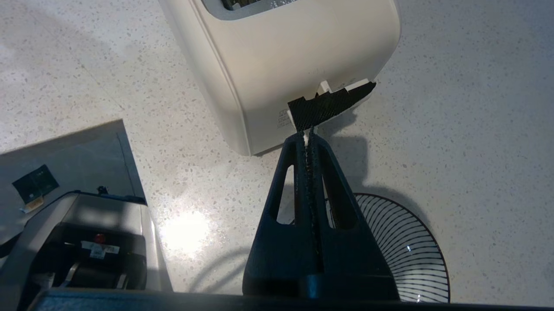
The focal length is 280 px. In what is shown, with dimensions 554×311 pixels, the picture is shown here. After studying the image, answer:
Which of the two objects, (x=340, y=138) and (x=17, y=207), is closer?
(x=340, y=138)

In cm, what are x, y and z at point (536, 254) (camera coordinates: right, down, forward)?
(30.3, 11.5, 32.3)

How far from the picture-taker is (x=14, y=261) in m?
0.769

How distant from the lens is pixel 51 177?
107.2 cm

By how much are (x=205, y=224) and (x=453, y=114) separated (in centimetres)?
31.6

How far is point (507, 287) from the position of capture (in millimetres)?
315

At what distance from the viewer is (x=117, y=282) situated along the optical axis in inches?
33.36

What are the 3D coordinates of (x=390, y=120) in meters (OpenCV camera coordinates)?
(0.133, -0.041, 0.328)

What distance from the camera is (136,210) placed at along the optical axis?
89.1cm

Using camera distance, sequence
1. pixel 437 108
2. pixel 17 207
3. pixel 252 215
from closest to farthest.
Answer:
1. pixel 252 215
2. pixel 437 108
3. pixel 17 207

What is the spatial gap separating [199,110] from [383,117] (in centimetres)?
21.1

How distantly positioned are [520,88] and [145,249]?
0.971 metres

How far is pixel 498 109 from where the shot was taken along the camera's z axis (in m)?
0.343

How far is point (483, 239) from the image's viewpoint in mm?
319

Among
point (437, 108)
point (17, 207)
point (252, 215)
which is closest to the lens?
point (252, 215)

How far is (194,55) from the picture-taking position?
155 millimetres

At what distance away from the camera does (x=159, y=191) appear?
289 millimetres

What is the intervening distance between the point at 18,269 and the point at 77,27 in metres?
0.810

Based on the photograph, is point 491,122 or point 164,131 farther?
point 491,122

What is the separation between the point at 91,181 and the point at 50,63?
96.2 centimetres

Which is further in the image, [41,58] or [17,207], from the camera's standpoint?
[17,207]

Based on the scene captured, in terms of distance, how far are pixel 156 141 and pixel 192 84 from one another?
0.241 ft

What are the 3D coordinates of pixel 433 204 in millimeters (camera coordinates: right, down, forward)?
(180, 57, 319)
